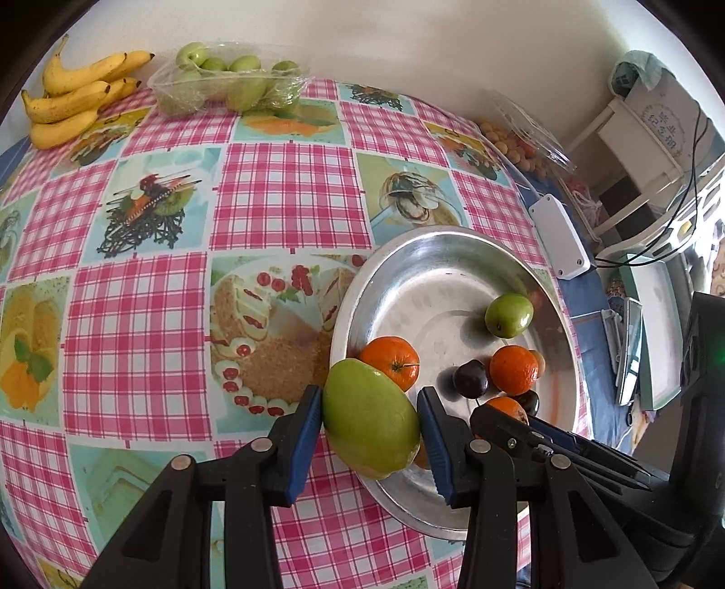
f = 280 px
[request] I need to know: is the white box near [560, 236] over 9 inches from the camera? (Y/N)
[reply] Y
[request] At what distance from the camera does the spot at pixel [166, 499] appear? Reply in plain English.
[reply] Close to 1.9 inches.
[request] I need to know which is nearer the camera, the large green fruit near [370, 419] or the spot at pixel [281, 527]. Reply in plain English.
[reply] It looks like the large green fruit near [370, 419] is nearer.
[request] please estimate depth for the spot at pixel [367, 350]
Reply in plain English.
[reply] Roughly 6.3 inches.
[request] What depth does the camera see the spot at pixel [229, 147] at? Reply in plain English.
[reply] It's 7.8 inches away.
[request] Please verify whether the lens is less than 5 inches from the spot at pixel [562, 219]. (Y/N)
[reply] N
